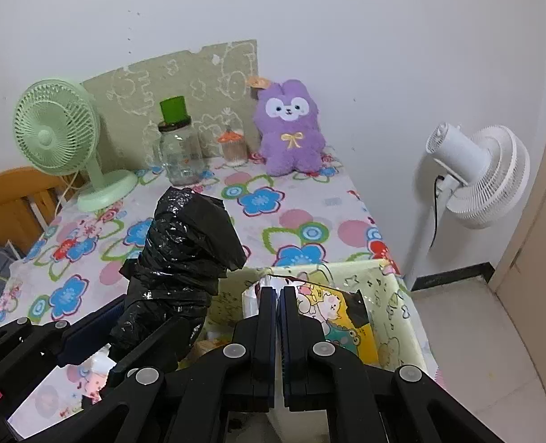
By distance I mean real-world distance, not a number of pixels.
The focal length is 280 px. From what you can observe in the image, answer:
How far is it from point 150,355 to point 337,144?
0.680 m

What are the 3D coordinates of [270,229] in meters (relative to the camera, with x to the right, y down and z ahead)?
(-0.003, 0.012, 0.427)

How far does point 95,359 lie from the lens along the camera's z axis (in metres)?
0.225

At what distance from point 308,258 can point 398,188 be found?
0.546m

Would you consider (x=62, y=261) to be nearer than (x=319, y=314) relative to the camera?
No

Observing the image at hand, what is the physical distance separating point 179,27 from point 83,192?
46.3cm

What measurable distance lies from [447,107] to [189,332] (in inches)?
32.27

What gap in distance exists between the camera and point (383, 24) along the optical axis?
49.7 centimetres

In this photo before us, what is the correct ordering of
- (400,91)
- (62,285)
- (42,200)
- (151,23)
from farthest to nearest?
(42,200) > (400,91) > (151,23) > (62,285)

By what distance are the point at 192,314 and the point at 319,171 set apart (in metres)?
0.477

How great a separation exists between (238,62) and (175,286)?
1.898ft

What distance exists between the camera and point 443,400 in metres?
0.050

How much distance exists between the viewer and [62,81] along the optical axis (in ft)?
1.129

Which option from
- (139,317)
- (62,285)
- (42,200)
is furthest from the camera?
(42,200)

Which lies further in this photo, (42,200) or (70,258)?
(42,200)

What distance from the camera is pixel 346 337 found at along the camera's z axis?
5.31 inches

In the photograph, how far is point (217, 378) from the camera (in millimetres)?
64

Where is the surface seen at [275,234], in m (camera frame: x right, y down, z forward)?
(0.003, 0.019, 0.417)

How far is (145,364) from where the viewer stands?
0.093m

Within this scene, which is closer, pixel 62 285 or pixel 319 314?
pixel 319 314

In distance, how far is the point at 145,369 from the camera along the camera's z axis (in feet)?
0.213

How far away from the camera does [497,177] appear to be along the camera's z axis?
0.461 metres

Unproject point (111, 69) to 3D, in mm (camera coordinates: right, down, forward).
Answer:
(-398, -377, 520)
